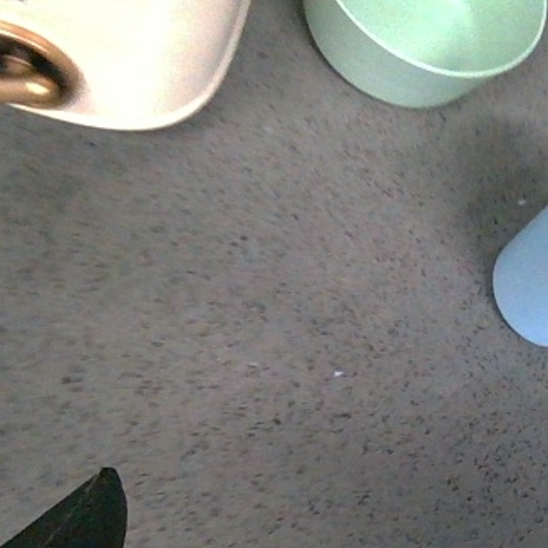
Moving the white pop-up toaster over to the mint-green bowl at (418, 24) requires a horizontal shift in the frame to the right.
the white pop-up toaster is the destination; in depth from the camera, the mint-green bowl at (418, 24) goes closer
